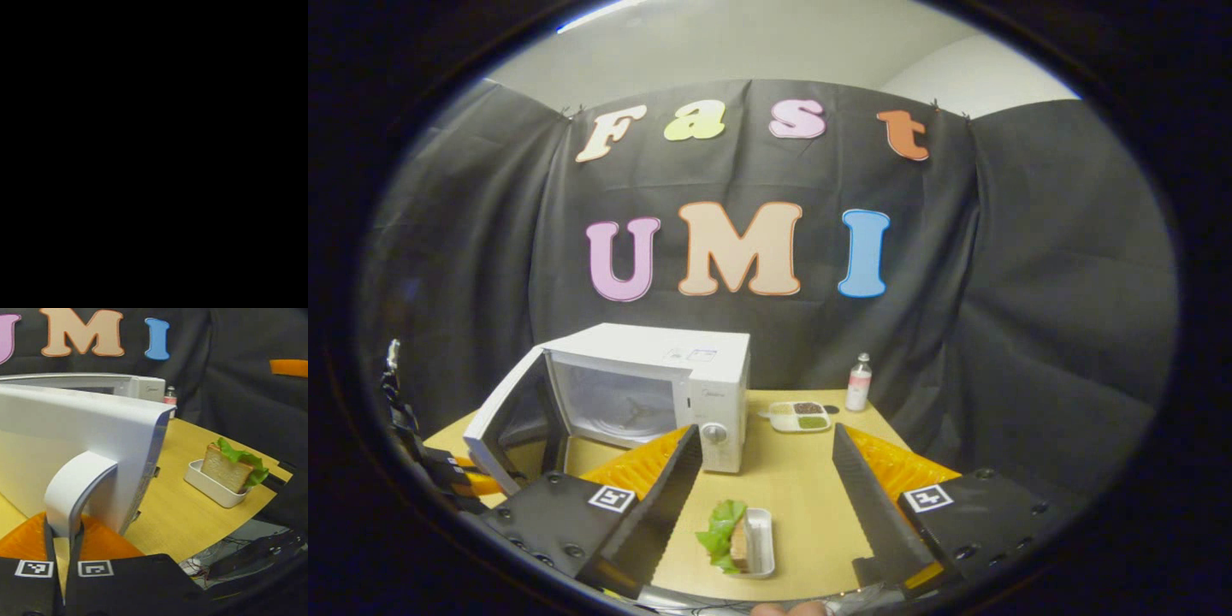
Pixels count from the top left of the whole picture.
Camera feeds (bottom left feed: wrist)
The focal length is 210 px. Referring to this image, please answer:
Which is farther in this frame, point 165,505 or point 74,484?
point 165,505

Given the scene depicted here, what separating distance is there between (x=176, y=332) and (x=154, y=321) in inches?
4.82

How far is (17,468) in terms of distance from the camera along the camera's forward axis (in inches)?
6.74

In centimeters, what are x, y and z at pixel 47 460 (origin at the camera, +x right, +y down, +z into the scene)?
(-8.2, 0.0, 14.0)

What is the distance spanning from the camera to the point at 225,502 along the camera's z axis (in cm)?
35.2

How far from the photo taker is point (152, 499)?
1.146 feet

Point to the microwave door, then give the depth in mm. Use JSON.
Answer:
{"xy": [54, 450], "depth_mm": 131}

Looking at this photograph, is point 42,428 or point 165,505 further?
point 165,505

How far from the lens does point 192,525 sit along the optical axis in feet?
1.00

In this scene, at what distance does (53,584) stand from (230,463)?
32.6 cm

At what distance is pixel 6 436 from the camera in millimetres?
154

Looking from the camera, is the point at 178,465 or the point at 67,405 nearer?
the point at 67,405

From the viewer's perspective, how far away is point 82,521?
0.13 meters

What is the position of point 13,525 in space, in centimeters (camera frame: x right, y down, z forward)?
(-18.1, 10.9, 21.7)

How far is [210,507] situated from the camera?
356mm

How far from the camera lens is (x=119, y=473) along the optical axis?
0.12 metres

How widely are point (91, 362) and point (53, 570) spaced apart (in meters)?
0.79

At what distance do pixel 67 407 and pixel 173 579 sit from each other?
0.12m
